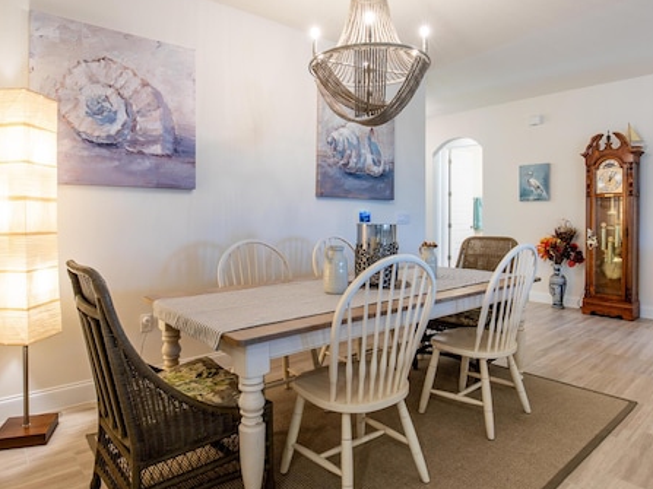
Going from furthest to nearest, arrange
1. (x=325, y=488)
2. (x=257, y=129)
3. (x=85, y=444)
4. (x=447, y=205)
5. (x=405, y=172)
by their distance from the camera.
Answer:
(x=447, y=205)
(x=405, y=172)
(x=257, y=129)
(x=85, y=444)
(x=325, y=488)

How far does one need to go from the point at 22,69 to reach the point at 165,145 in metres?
0.81

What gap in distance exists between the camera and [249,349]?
1.45 m

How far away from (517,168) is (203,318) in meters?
5.03

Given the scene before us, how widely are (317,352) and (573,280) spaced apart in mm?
3774

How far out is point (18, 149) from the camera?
1.96 meters

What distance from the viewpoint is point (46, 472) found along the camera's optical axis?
1.91 m

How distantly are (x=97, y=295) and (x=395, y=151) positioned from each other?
3.30 m

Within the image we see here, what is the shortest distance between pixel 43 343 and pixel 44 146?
3.60 ft

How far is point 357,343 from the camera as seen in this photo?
6.97 feet

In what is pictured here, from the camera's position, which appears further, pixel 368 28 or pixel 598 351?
pixel 598 351

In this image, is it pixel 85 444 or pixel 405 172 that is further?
pixel 405 172

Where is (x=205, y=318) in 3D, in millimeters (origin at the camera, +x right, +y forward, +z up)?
(-459, 1669, -279)

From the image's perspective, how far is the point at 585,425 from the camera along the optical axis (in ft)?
7.49

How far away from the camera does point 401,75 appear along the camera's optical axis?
2.35 metres

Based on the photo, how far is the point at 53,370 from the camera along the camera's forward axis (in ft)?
8.10

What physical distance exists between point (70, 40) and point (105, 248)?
1.19 meters

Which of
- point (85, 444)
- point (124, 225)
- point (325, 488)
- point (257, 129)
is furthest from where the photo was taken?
point (257, 129)

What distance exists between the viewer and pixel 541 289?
551 centimetres

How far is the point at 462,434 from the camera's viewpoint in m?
2.20

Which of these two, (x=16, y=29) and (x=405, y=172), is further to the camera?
(x=405, y=172)

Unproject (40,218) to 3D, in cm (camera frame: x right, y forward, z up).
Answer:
(-135, 206, 13)

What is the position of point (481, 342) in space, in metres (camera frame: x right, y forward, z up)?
(0.79, 2.27, -0.50)
